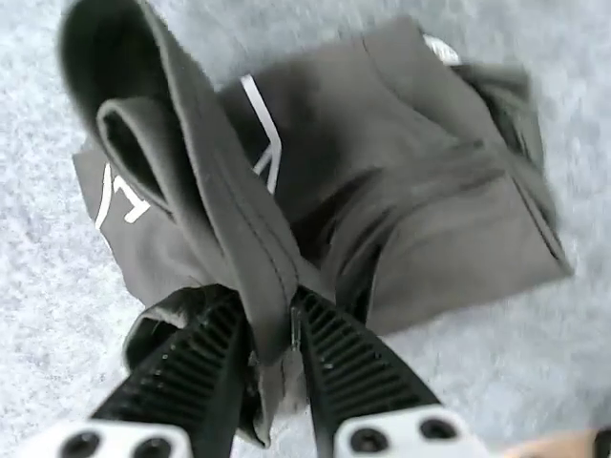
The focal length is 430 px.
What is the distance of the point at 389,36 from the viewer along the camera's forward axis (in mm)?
192

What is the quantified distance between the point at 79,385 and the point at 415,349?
186 mm

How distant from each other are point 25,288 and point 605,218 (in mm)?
295

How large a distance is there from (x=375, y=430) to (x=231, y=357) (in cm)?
3.8

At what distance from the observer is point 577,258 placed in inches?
8.69

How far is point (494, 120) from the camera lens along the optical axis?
0.20 m

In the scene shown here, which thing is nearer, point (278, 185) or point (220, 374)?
point (220, 374)

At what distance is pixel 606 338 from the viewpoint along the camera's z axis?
0.23 meters

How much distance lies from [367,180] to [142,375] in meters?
0.13

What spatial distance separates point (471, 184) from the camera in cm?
19.6

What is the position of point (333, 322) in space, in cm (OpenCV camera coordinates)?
(1.0, 2.5, 10.8)

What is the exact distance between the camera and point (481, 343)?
23.4 centimetres

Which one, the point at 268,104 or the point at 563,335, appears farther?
the point at 563,335

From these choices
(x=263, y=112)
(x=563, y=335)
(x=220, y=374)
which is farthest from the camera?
(x=563, y=335)

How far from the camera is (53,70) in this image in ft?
0.65

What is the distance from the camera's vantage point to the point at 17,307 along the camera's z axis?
22.9 centimetres

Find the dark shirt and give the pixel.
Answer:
(420, 191)

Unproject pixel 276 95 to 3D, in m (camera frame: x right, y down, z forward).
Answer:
(-0.007, -0.057, 0.194)
